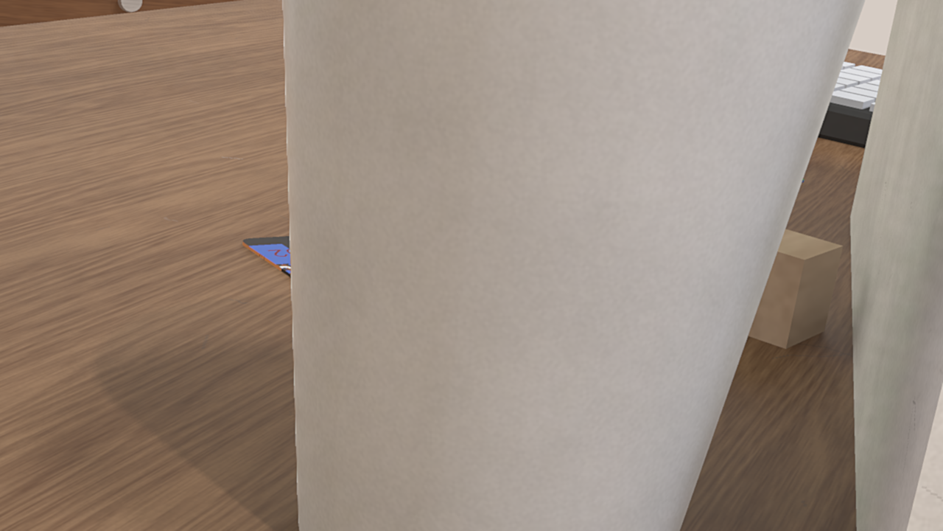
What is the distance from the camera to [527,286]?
7.28 inches

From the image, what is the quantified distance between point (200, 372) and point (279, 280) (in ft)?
0.201

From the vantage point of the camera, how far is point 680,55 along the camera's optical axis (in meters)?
0.174

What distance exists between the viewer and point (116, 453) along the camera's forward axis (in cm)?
24.4

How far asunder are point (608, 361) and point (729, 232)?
23mm

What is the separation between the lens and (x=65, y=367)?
27.6cm

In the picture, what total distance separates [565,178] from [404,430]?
0.139 feet

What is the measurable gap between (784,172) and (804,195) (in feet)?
1.035

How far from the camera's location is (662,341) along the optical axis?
19.3cm

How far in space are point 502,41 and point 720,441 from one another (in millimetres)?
134

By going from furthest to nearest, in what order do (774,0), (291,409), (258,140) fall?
(258,140) > (291,409) > (774,0)

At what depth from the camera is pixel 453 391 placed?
0.192 meters

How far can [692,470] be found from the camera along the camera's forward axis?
0.701 ft

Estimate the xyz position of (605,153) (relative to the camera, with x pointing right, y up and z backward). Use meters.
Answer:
(0.016, 0.013, -0.178)

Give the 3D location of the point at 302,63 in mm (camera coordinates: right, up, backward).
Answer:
(-22, 26, -195)

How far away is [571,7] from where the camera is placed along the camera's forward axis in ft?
0.559

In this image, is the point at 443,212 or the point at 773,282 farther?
the point at 773,282

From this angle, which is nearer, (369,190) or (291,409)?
(369,190)

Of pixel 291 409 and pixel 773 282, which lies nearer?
pixel 291 409

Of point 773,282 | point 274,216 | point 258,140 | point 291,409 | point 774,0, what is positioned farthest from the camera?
point 258,140

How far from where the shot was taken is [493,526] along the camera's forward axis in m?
0.200

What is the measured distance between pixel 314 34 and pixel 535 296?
0.044m

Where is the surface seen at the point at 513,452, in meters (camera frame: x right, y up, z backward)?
(0.006, -0.024, -0.195)
